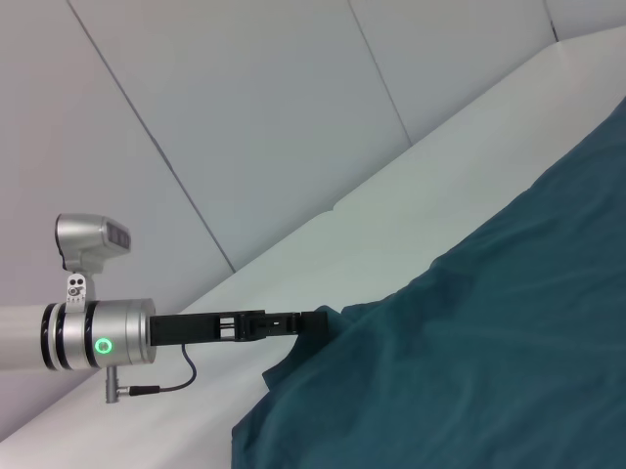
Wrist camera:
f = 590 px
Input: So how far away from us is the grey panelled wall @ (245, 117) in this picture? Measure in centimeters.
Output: 90 cm.
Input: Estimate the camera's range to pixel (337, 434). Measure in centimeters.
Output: 45 cm.
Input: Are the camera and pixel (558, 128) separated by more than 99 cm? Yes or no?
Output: No.
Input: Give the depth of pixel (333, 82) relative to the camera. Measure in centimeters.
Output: 96 cm.
